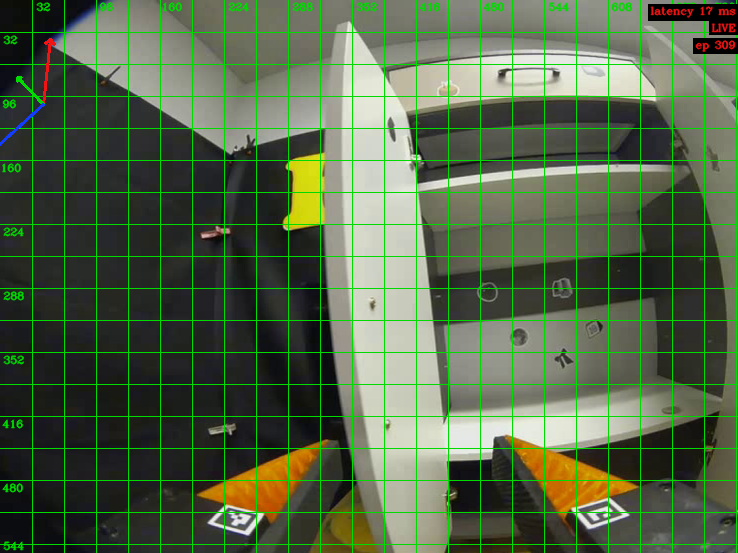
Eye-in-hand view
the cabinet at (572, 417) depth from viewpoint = 43.4 centimeters
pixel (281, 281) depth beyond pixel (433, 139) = 40.4 centimeters
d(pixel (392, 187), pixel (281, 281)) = 73.7 centimeters
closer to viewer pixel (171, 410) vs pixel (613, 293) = pixel (613, 293)
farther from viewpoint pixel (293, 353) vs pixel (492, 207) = pixel (293, 353)
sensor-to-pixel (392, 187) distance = 32.1 centimeters
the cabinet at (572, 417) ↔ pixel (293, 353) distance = 78.0 centimeters
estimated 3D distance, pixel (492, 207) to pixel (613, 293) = 35.4 centimeters
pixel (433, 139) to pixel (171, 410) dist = 99.7 centimeters
